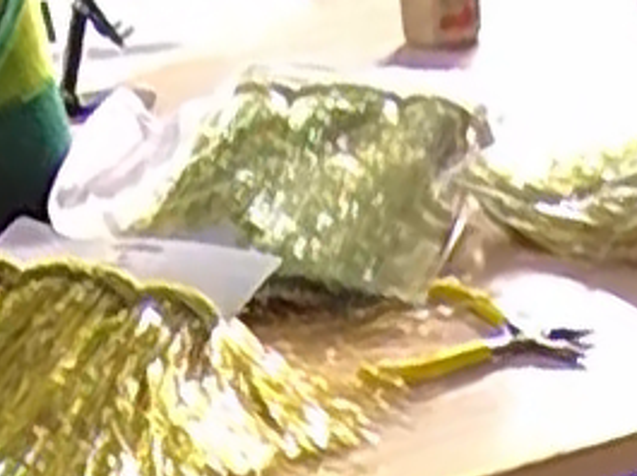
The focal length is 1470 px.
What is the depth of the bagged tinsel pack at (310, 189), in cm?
83.2
